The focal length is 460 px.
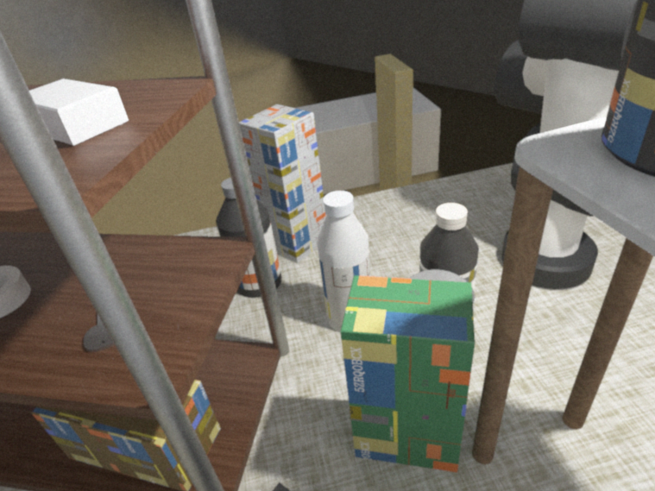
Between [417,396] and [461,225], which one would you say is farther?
[461,225]

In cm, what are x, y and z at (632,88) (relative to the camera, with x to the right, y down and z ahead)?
(13.2, -6.8, 20.2)

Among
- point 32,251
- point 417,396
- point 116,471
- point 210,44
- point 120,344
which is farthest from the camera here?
point 32,251

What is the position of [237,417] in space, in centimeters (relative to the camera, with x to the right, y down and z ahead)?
(-9.0, 17.2, 46.3)

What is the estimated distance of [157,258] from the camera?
1.413 feet

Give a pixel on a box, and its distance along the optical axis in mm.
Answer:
[408, 368], 337 mm

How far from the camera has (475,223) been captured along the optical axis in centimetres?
70.2

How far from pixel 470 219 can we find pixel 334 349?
1.047 feet

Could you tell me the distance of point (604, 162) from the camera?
0.22 meters

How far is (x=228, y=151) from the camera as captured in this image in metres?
0.38

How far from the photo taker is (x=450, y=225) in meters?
0.46

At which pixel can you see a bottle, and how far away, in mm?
(341, 254), 480 mm

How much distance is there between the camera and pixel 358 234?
1.585 feet

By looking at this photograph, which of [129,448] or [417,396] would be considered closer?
[417,396]

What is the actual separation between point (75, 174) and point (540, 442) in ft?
1.42

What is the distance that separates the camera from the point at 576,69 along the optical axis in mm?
428

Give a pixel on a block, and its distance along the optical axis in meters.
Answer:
(78, 110), 0.260 meters

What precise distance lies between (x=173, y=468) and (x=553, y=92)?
491 millimetres

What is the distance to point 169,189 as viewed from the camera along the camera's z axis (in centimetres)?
239.5

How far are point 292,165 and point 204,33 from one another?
0.891 ft
